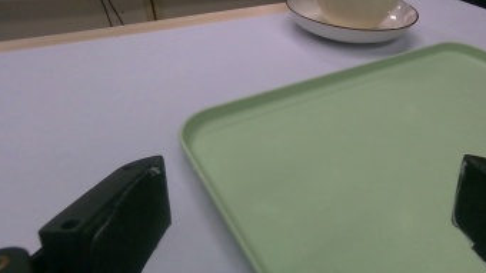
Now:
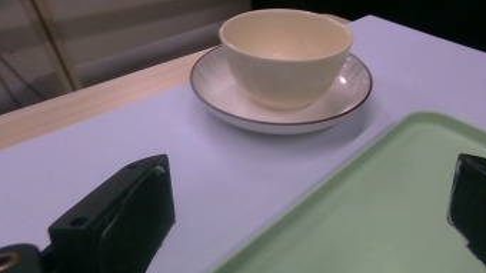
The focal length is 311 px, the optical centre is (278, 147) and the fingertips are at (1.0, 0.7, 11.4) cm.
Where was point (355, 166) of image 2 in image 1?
[393, 61]
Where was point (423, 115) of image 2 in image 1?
[452, 45]
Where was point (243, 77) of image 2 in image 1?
[324, 0]
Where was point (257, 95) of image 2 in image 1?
[332, 16]
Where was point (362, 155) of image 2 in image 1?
[400, 54]
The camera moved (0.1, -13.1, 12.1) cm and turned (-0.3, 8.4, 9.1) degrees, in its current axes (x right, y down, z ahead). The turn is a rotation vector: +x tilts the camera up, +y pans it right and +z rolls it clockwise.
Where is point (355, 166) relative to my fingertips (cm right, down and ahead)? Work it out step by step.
In image 1: (393, 61)
Lens distortion: small
With the camera's turn undone = (393, 61) rotated by (0.3, -8.4, -9.1) degrees = (329, 50)
Shift in y = 50 − 166 = -116 px
Pixels from centre = 50 − 147 = -97 px
Depth = (focal length × move down − pixels from centre × move ahead) / shift = (311 × (-13.1) − (-97) × 12.1) / (-116) = (-4074.1 − (-1173.7)) / (-116) = -2900.4 / (-116) = 25.0 cm
Right of the camera = (x − centre x) × depth / focal length = (355 − 278) × 25.0 / 311 = 6.2 cm
Down from the camera = (y − centre y) × depth / focal length = (166 − 147) × 25.0 / 311 = 1.5 cm
Offset = (right, down, depth) − fingertips = (6.2, 1.5, 25.0) − (1.0, 0.7, 11.4) = (5.2, 0.8, 13.6) cm
Between the fingers? no
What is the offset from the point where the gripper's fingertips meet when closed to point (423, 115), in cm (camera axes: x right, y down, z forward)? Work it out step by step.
In image 1: (452, 45)
Lens distortion: small
With the camera's turn undone = (452, 45) rotated by (0.3, -8.4, -9.1) degrees = (380, 28)
Shift in y = 28 − 115 = -87 px
Pixels from centre = 28 − 147 = -119 px
Depth = (focal length × move down − pixels from centre × move ahead) / shift = (311 × (-13.1) − (-119) × 12.1) / (-87) = (-4074.1 − (-1439.9)) / (-87) = -2634.2 / (-87) = 30.3 cm
Right of the camera = (x − centre x) × depth / focal length = (423 − 278) × 30.3 / 311 = 14.1 cm
Down from the camera = (y − centre y) × depth / focal length = (115 − 147) × 30.3 / 311 = -3.1 cm
Offset = (right, down, depth) − fingertips = (14.1, -3.1, 30.3) − (1.0, 0.7, 11.4) = (13.1, -3.8, 18.9) cm
Between the fingers? no
